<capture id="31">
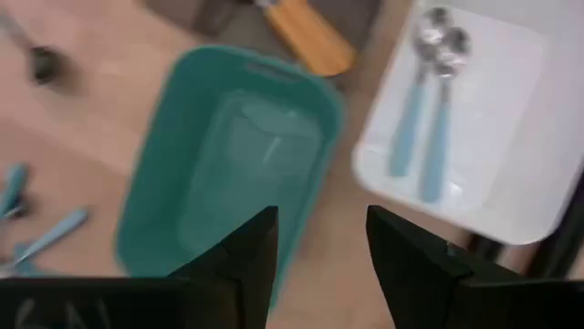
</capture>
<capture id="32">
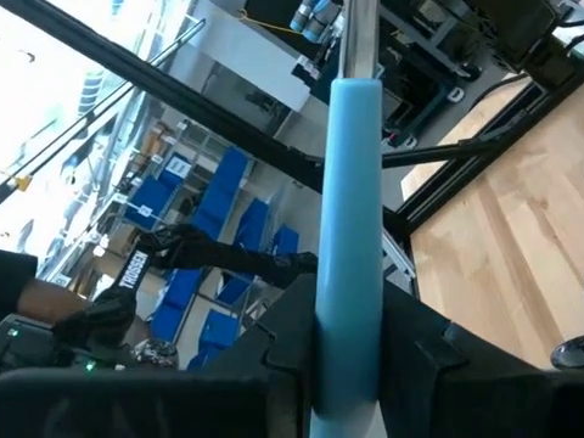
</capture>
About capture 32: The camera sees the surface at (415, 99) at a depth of 110 inches.
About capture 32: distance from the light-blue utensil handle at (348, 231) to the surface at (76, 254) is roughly 199 inches
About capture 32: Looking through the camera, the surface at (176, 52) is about 193 inches away.
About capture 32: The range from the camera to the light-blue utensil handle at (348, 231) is 3 inches.
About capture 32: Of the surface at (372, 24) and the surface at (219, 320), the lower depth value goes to the surface at (372, 24).
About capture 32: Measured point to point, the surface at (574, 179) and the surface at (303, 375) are 22 inches apart.
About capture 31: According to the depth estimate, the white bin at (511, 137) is 10 inches from the camera.
